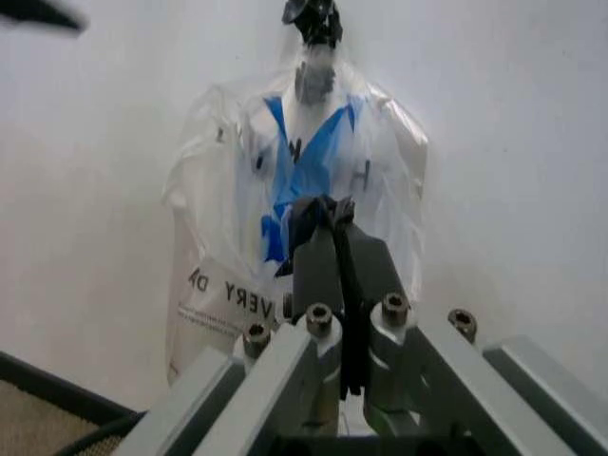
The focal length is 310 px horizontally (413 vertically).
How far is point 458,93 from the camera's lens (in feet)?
1.25

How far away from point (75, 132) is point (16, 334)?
393mm

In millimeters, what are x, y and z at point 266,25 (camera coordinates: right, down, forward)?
(-51, -220, 439)

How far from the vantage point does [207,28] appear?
46.5 cm

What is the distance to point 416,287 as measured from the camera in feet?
1.37

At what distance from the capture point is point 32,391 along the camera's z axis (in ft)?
2.19

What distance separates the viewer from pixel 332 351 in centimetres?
8.2

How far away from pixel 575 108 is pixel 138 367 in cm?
72.8

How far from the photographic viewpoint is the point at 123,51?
512 millimetres

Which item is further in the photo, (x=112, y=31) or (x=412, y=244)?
(x=112, y=31)

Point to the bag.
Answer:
(305, 161)

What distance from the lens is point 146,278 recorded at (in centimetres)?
54.9

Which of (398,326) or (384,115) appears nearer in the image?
(398,326)

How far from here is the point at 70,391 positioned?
0.64 m

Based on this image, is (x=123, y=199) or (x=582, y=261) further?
(x=123, y=199)

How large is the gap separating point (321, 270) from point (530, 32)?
15.83 inches

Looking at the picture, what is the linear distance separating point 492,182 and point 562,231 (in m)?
0.09

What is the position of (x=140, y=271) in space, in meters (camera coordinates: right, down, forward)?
(-0.291, 0.055, 0.551)
